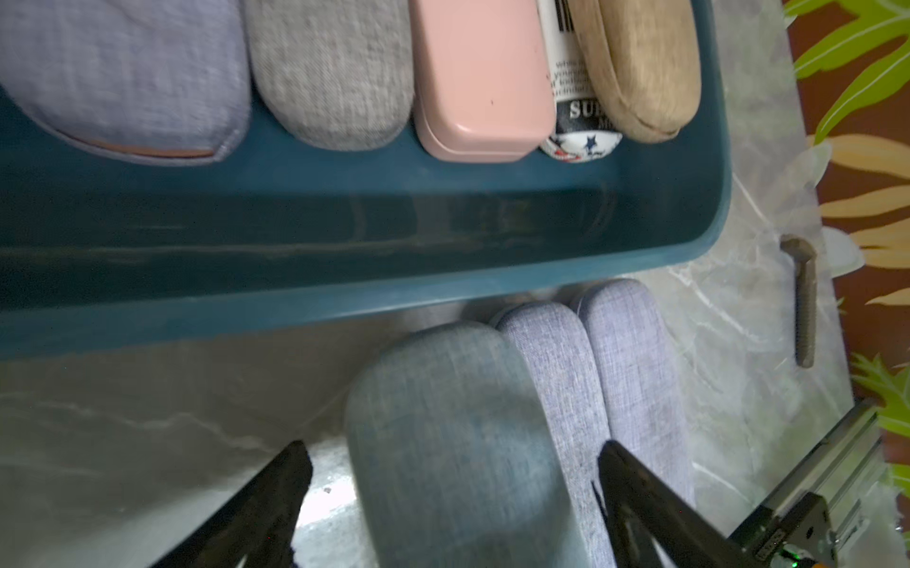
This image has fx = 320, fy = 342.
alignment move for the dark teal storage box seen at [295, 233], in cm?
Pointing the fingers straight at the dark teal storage box seen at [295, 233] calls for a shift of 6.6 centimetres to the left and 4.4 centimetres up.

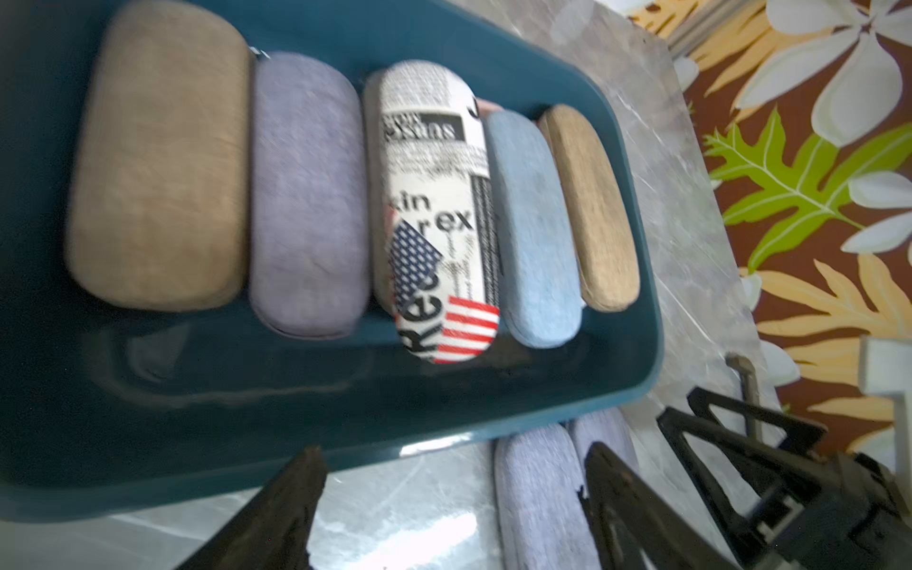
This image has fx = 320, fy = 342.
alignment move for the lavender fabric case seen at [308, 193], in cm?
Pointing the fingers straight at the lavender fabric case seen at [308, 193] calls for a shift of 7.6 centimetres to the left and 5.1 centimetres up.

